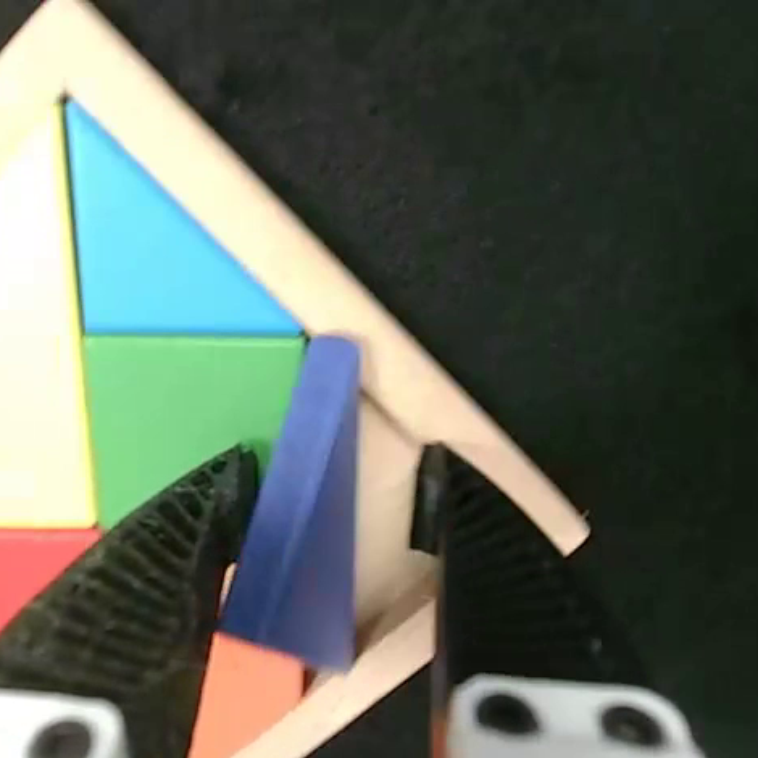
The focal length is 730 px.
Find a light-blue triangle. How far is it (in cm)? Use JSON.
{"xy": [154, 274], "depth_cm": 11.8}
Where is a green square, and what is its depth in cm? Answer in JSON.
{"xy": [173, 399], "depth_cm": 12.3}
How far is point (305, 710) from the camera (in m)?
0.145
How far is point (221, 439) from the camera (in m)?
0.125
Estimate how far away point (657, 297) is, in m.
0.124
